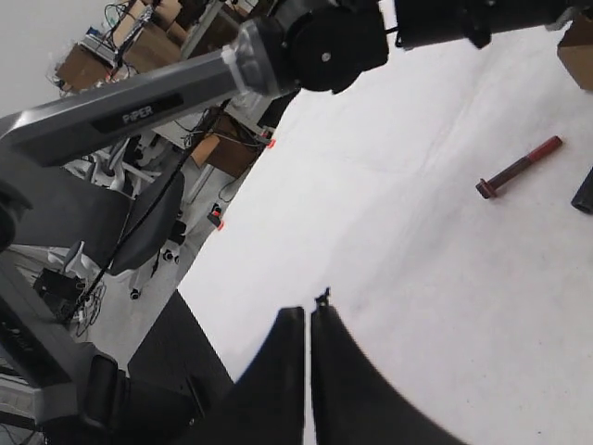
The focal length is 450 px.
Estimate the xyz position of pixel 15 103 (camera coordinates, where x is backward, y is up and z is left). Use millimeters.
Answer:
(-3479, 753, 2161)

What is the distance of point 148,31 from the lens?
7.399ft

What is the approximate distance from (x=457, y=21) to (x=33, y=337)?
0.450 m

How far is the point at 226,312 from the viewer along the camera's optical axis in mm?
648

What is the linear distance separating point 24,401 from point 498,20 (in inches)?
138.35

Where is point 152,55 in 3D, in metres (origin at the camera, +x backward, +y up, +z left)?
(-2.292, 0.737, 0.741)

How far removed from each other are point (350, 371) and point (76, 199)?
97.22 inches

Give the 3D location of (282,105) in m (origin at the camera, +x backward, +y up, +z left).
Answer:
(-2.800, 0.599, 0.115)

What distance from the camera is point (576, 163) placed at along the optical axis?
363mm

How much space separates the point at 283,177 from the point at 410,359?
0.392 m

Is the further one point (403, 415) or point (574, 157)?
point (574, 157)

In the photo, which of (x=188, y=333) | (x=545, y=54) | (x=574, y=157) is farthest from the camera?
(x=188, y=333)

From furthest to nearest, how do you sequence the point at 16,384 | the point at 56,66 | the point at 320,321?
the point at 56,66, the point at 16,384, the point at 320,321

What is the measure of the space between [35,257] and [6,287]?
371.9cm

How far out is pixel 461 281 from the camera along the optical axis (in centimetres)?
38.8

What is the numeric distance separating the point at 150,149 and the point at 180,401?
9.740ft

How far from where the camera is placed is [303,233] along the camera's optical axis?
0.602m

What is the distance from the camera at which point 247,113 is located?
2.697 metres

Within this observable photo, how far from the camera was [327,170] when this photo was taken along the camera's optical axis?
0.631m

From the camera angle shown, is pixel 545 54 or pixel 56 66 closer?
pixel 545 54

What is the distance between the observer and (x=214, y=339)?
2.094 feet

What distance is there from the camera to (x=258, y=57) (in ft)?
1.068
